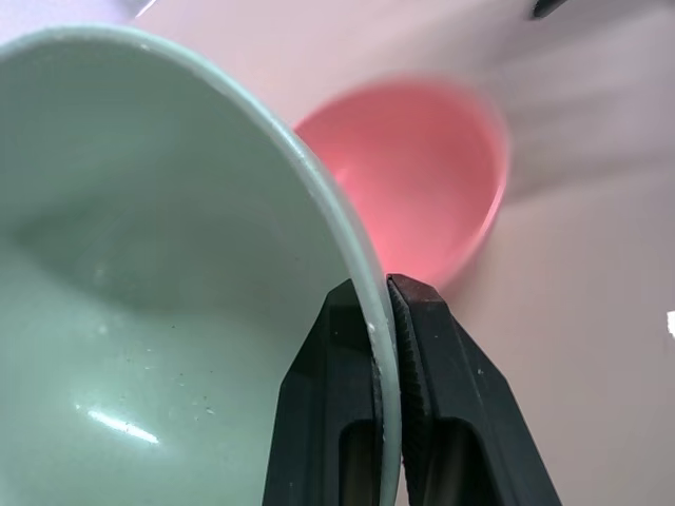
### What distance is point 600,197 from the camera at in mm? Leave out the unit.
197

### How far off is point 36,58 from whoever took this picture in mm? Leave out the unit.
78

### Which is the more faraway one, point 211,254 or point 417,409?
point 211,254

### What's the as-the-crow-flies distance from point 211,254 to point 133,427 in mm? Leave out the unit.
65

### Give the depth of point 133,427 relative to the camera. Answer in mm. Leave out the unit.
133

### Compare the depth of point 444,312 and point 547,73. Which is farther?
point 547,73

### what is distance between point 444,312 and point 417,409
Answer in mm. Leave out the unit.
18

